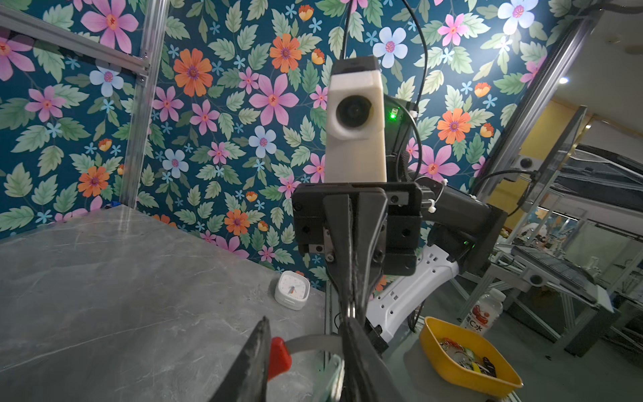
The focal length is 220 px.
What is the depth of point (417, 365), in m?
0.590
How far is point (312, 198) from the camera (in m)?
0.179
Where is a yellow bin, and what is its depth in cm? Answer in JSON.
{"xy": [499, 387], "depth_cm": 56.3}
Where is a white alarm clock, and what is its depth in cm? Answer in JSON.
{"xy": [293, 285], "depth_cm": 62.5}
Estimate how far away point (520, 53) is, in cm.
57.0
